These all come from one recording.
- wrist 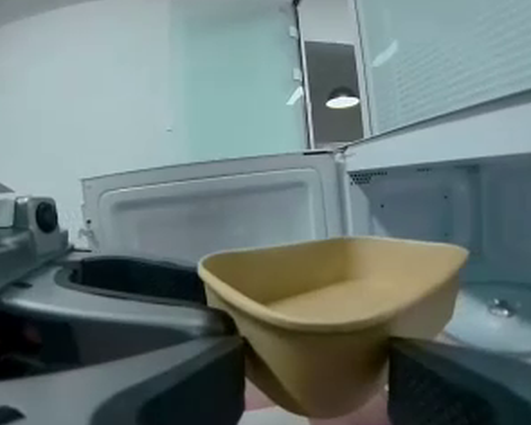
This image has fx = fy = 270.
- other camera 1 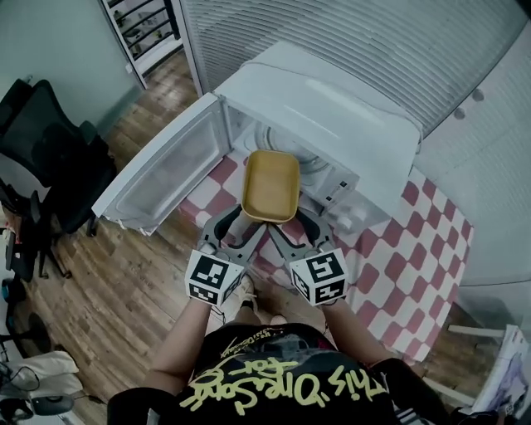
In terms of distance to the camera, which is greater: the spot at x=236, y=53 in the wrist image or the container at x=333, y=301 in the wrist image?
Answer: spot at x=236, y=53 in the wrist image
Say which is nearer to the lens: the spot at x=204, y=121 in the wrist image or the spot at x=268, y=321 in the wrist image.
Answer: spot at x=268, y=321 in the wrist image
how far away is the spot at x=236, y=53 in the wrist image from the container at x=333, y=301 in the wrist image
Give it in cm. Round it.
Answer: 194
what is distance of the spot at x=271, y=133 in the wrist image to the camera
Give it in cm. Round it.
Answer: 175
